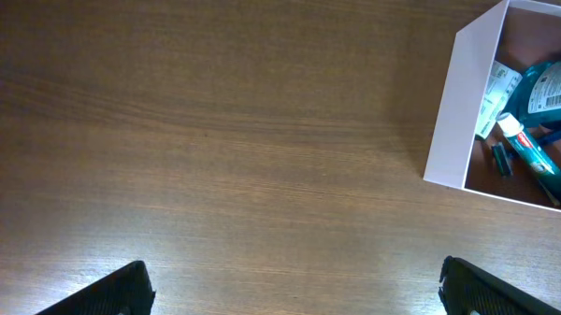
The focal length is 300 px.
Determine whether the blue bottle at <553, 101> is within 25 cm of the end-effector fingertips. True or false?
False.
